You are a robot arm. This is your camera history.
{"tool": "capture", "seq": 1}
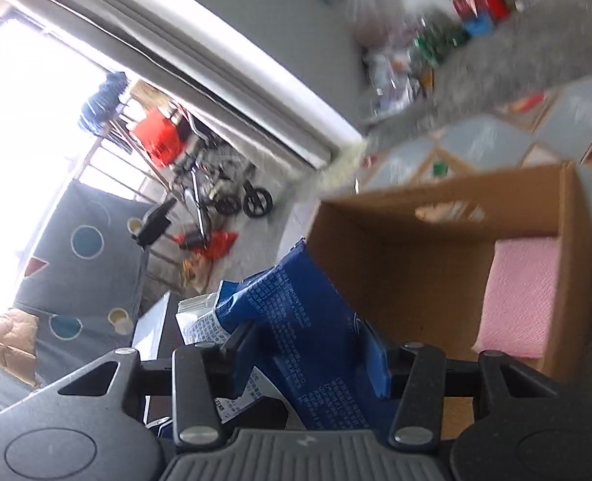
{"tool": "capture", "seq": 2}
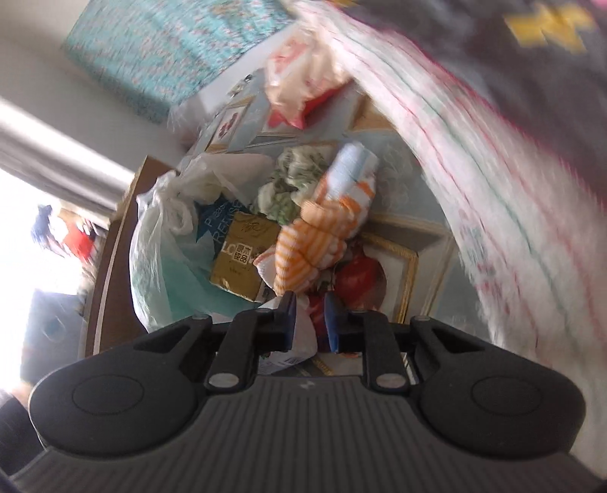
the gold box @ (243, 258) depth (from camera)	9.6 in
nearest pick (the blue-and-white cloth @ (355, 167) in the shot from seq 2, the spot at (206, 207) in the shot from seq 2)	the blue-and-white cloth @ (355, 167) in the shot from seq 2
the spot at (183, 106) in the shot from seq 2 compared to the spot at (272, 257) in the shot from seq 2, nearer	the spot at (272, 257) in the shot from seq 2
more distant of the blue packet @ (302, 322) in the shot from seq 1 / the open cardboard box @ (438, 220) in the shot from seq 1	the open cardboard box
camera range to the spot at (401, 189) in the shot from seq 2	7.4 in
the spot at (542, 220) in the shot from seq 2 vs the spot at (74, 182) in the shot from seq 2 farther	the spot at (74, 182) in the shot from seq 2
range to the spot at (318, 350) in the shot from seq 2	7.4 in
